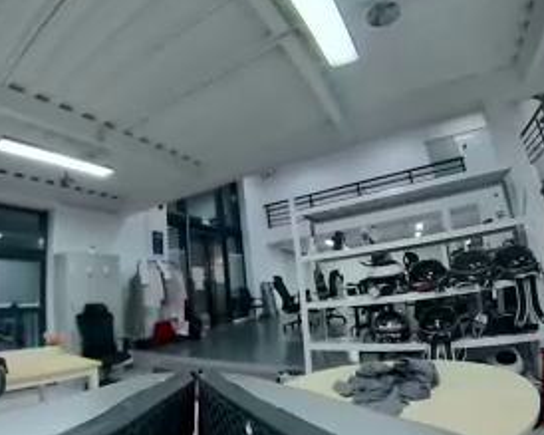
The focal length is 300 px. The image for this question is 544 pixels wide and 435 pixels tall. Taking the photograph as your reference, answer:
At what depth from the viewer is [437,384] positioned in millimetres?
1084

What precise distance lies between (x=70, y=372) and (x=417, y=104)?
388.7 centimetres

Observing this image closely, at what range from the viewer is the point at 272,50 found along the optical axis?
219.3 centimetres

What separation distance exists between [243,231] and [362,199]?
5.63 metres

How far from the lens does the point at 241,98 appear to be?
2.73 metres

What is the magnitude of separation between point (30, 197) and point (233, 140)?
304.1 centimetres

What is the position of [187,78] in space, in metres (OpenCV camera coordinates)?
(-0.655, -1.168, 2.298)

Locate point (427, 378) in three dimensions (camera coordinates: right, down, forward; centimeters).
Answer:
(61.4, 58.8, 104.0)

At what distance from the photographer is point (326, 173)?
8.99m

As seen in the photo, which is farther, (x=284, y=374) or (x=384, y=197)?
(x=284, y=374)

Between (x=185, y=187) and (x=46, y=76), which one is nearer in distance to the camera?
(x=46, y=76)

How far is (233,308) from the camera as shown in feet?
23.96

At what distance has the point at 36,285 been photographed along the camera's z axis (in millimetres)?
3465

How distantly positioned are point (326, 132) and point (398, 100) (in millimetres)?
841

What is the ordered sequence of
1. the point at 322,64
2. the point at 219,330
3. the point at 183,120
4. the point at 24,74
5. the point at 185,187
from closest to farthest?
1. the point at 24,74
2. the point at 322,64
3. the point at 183,120
4. the point at 185,187
5. the point at 219,330

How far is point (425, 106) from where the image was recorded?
3011 mm

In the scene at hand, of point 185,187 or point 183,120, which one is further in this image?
point 185,187

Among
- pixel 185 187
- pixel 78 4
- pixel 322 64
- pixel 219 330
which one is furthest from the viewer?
pixel 219 330

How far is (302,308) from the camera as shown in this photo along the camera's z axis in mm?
2707

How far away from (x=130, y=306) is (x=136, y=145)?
3.04 meters

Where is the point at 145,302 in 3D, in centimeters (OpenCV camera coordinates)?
(-211.5, 148.4, 468.0)

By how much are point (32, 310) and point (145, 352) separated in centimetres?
187.4

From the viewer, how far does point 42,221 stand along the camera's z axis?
148.00 inches
